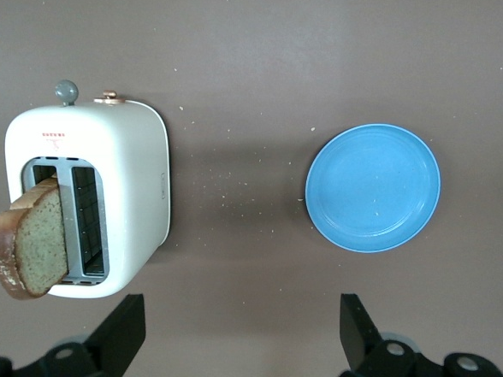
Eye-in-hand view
**Quick one, camera's view: which side of the toaster is closer to the gripper, left or right?**
right

**If the gripper's shell got scuffed by the toaster, which side, right or left in the camera's view, would the scuff least likely be on?**
right

**Does the plate @ (373, 186) appear somewhere other than left of the photo's centre?**
yes

**If you guide a person facing the camera toward the plate @ (373, 186) by clock directions, with 12 straight ahead, is it closer to 3 o'clock or 9 o'clock?**
9 o'clock

